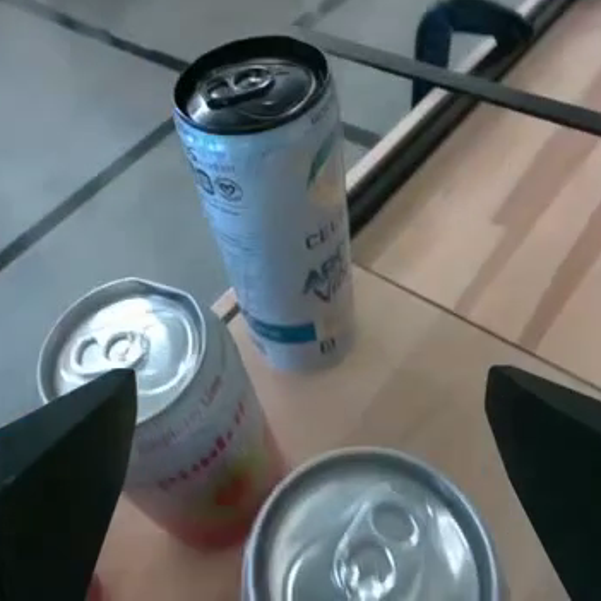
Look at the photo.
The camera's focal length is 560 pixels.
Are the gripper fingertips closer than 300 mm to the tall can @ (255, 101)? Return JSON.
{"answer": true}
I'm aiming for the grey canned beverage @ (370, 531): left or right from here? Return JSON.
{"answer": "right"}
